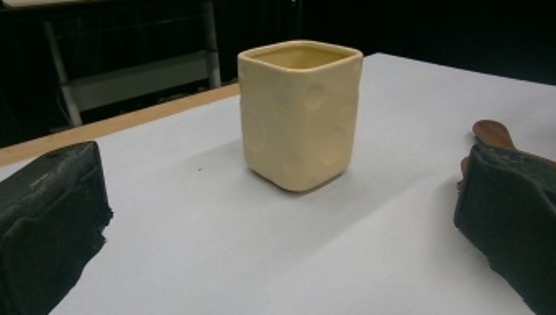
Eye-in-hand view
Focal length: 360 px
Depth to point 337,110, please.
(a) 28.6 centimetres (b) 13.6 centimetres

a

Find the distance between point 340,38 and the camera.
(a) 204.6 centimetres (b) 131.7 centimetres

b

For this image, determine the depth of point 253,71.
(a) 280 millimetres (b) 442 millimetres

a

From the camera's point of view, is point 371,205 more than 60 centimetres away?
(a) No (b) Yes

a

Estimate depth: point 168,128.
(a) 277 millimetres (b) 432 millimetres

b

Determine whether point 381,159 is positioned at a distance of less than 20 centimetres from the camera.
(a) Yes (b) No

b

